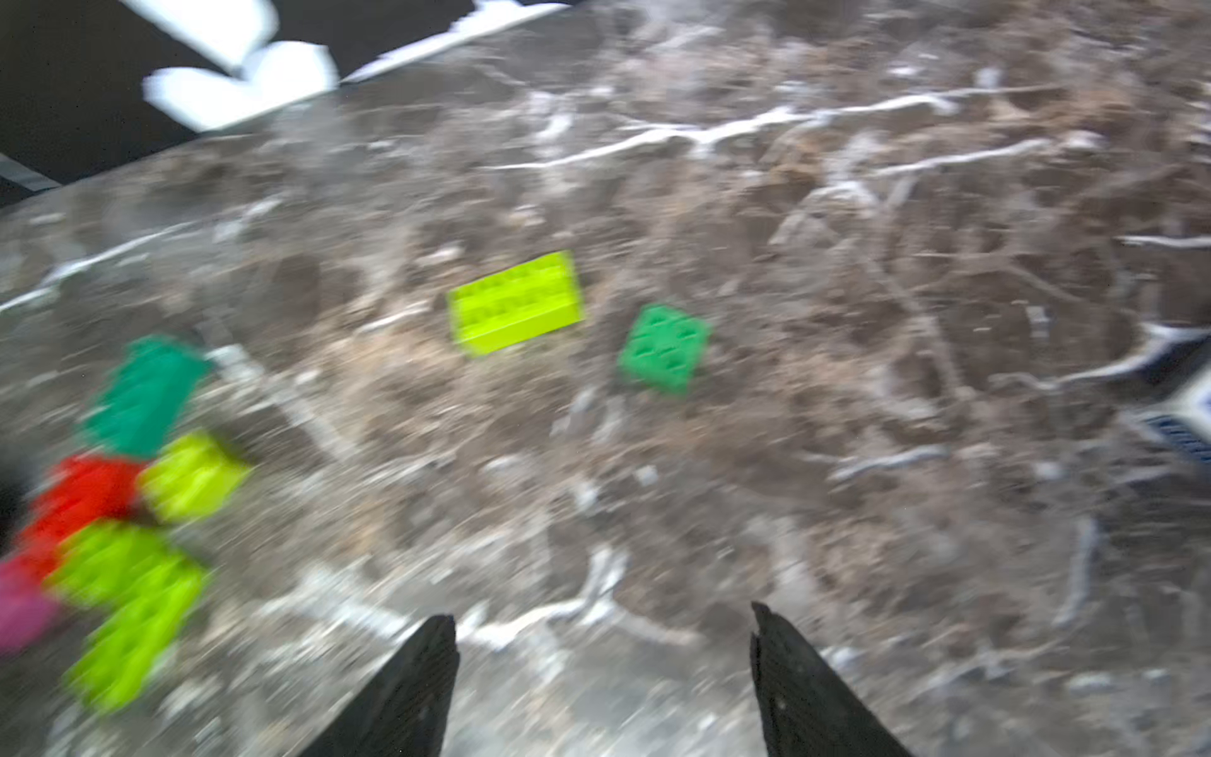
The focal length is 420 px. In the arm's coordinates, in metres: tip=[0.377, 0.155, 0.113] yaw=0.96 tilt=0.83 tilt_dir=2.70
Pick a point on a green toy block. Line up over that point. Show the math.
Green toy block: pixel (519, 303)
Spot straight below the gripper: (642, 594)
Gap right in the image: about -0.060 m
Gap up in the image: about 0.131 m
Image right, in the arm's axes = (cos(yaw), sin(yaw)) = (cos(0.96), sin(0.96)) = (0.574, 0.819)
Image up, in the arm's axes = (-sin(yaw), cos(yaw)) = (-0.819, 0.574)
Move = gap right * image right + gap up * image up = -0.060 * (0.574, 0.819) + 0.131 * (-0.819, 0.574) = (-0.142, 0.026) m
Target = tip + move = (0.377, 0.155) + (-0.142, 0.026) = (0.235, 0.181) m
Length of the move = sqrt((-0.142)^2 + 0.026^2) = 0.144 m
Lined up before moving (within 0.02 m)? 0.144 >= 0.02, so no
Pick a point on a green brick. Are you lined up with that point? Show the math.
Green brick: pixel (145, 398)
Spot straight below the gripper: (642, 594)
Gap right in the image: about -0.288 m
Gap up in the image: about 0.092 m
Image right, in the arm's axes = (cos(yaw), sin(yaw)) = (cos(0.96), sin(0.96)) = (0.574, 0.819)
Image up, in the arm's axes = (-sin(yaw), cos(yaw)) = (-0.819, 0.574)
Move = gap right * image right + gap up * image up = -0.288 * (0.574, 0.819) + 0.092 * (-0.819, 0.574) = (-0.241, -0.183) m
Target = tip + move = (0.377, 0.155) + (-0.241, -0.183) = (0.136, -0.028) m
Length of the move = sqrt((-0.241)^2 + (-0.183)^2) = 0.303 m
Lined up (within 0.02 m)? 0.303 >= 0.02, so no
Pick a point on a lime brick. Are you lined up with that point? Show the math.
Lime brick: pixel (187, 484)
Spot straight below the gripper: (642, 594)
Gap right in the image: about -0.239 m
Gap up in the image: about 0.045 m
Image right, in the arm's axes = (cos(yaw), sin(yaw)) = (cos(0.96), sin(0.96)) = (0.574, 0.819)
Image up, in the arm's axes = (-sin(yaw), cos(yaw)) = (-0.819, 0.574)
Move = gap right * image right + gap up * image up = -0.239 * (0.574, 0.819) + 0.045 * (-0.819, 0.574) = (-0.174, -0.170) m
Target = tip + move = (0.377, 0.155) + (-0.174, -0.170) = (0.203, -0.015) m
Length of the move = sqrt((-0.174)^2 + (-0.170)^2) = 0.243 m
Lined up (within 0.02 m)? 0.243 >= 0.02, so no
